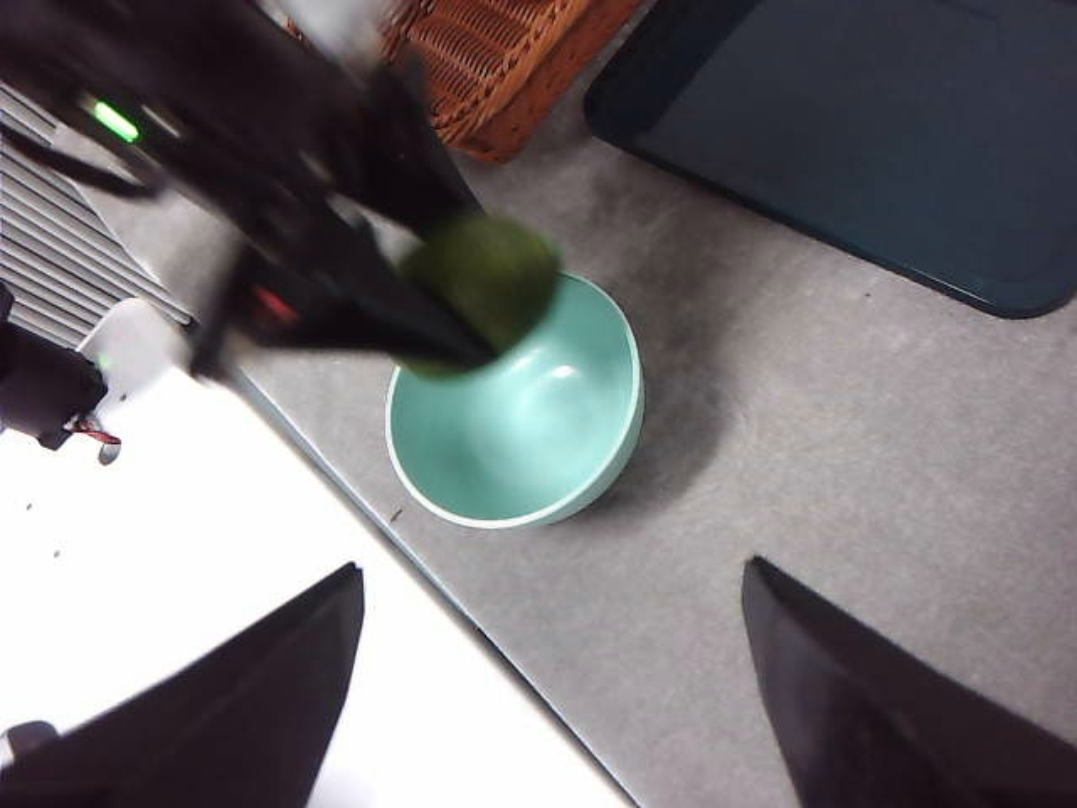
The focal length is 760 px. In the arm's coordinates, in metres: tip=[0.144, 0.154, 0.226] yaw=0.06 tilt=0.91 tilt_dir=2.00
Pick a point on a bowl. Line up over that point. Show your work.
Bowl: at (524, 413)
Spot straight below the gripper: (772, 696)
Gap right in the picture: about -0.103 m
Gap up in the picture: about 0.133 m
Picture right, in the arm's axes = (cos(yaw), sin(yaw)) = (cos(0.06), sin(0.06)) = (0.998, 0.060)
Picture up, in the arm's axes = (-sin(yaw), cos(yaw)) = (-0.060, 0.998)
Move = gap right * picture right + gap up * picture up = -0.103 * (0.998, 0.060) + 0.133 * (-0.060, 0.998) = (-0.111, 0.127) m
Goal = tip + move = (0.144, 0.154) + (-0.111, 0.127) = (0.033, 0.281) m
Length of the move = sqrt((-0.111)^2 + 0.127^2) = 0.169 m
Lined up before the move (within 0.02 m)? 0.169 >= 0.02, so no
